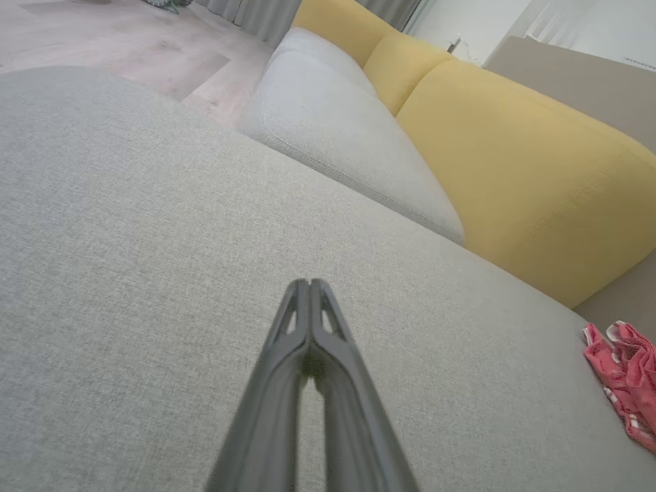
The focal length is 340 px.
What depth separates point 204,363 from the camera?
0.193m

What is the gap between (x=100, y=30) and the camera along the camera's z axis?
56.48 inches

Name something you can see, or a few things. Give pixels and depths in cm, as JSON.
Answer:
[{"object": "garment", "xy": [648, 391], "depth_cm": 40.7}]

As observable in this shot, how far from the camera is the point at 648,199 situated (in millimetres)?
699

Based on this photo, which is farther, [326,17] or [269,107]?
[326,17]

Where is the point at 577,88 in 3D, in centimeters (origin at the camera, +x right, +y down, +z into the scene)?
(85.7, -54.4, 121.4)

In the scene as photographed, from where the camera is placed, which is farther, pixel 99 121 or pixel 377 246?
pixel 377 246

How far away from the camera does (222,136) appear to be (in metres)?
0.425

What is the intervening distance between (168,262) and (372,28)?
9.376 ft

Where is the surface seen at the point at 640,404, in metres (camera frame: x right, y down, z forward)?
(0.373, 0.189, 0.403)

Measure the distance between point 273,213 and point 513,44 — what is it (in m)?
1.865

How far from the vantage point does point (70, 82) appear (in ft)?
1.156

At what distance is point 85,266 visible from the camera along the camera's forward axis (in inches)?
7.60

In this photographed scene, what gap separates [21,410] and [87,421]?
2.8 cm

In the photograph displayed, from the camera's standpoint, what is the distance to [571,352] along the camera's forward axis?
474 mm

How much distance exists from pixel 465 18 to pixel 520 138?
5.872 ft

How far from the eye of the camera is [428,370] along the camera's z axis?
28.6 cm

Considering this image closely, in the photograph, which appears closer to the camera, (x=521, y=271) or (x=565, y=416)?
(x=565, y=416)
